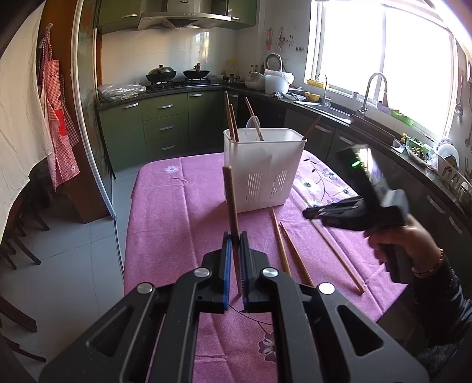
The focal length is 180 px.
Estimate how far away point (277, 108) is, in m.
1.185
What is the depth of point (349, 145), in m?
0.815
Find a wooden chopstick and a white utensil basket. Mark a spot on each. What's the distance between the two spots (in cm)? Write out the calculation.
Wooden chopstick: at (298, 259), depth ≈ 28.3 cm
White utensil basket: at (264, 166), depth ≈ 30.7 cm
Offset across the image ≈ 17.1 cm
Depth offset = 30.7 − 28.3 = 2.4 cm
Straight-line distance = √(offset across the image² + depth offset²) = √(17.1² + 2.4²) = 17.3 cm
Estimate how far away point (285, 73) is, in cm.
120.6
